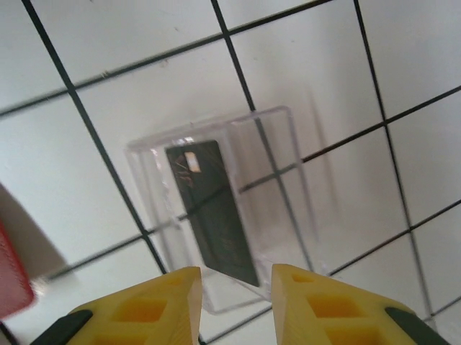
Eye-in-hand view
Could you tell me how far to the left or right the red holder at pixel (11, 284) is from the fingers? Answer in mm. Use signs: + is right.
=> -129
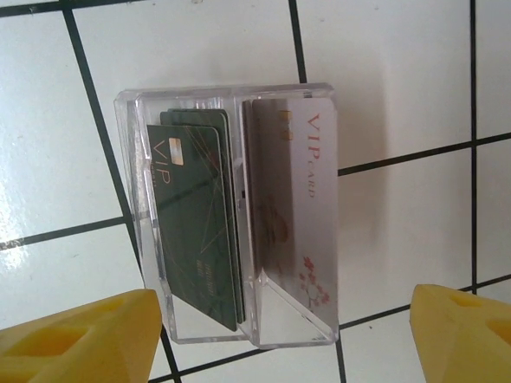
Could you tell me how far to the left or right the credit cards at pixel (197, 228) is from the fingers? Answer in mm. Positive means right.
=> -35
